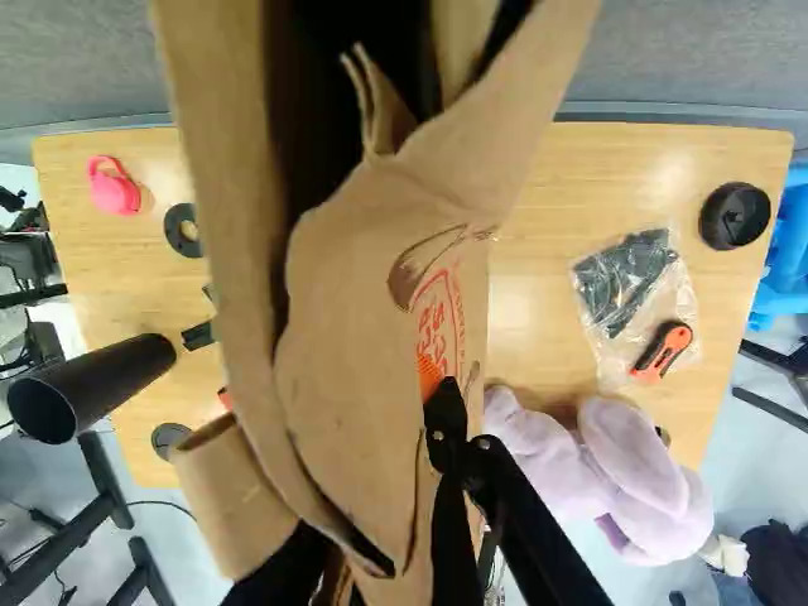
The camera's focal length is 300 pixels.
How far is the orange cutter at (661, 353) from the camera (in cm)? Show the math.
Actual size ≈ 9.7 cm
Edges: (646, 378), (682, 322)
Apparent size = √((682 − 646)² + (378 − 322)²) = 67 px
Depth = focal length × actual size ÷ apparent size = 300 × 9.7 ÷ 67 = 43.4 cm
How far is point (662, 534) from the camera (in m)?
0.348
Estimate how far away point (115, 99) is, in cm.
36.5
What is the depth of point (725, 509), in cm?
144.7
